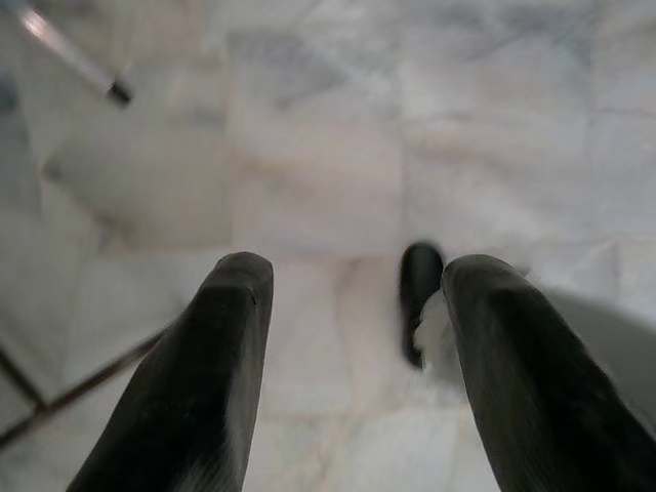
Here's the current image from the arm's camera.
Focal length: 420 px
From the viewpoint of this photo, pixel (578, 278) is 59 cm away.
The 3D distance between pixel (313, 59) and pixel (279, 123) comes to 10 cm.
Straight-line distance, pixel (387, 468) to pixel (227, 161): 51 cm.
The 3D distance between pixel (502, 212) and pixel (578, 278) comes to 14 cm.
